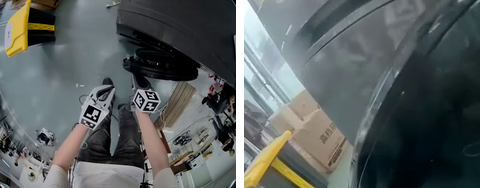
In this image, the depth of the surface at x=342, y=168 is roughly 1058 mm.
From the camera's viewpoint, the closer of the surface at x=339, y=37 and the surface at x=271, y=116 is the surface at x=339, y=37.
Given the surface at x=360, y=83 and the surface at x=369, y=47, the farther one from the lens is the surface at x=360, y=83.
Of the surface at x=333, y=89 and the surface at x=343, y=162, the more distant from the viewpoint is the surface at x=343, y=162.
